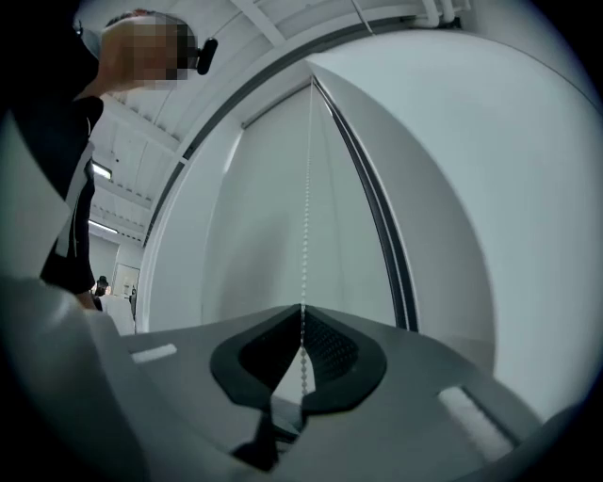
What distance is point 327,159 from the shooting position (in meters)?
0.40

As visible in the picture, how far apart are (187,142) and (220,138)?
82.0 cm

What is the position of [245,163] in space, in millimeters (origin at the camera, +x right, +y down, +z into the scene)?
(-323, -411, 683)

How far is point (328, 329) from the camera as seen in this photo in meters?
0.07

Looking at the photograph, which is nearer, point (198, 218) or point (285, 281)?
point (285, 281)

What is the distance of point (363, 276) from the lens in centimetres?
26.0

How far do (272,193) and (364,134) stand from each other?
35.5 centimetres

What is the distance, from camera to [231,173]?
2.406ft

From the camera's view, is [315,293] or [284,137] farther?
[284,137]

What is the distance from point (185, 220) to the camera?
52.6 cm

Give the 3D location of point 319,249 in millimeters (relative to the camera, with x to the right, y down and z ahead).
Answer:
(34, 22, 324)

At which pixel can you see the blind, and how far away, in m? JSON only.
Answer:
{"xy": [273, 216], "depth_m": 0.432}

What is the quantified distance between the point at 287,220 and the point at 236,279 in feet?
0.86

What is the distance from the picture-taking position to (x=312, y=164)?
42.6 centimetres

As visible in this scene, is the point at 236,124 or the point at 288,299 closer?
the point at 288,299

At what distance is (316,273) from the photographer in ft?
1.01

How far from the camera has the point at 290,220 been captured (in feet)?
1.29

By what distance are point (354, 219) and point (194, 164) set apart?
33.18 inches
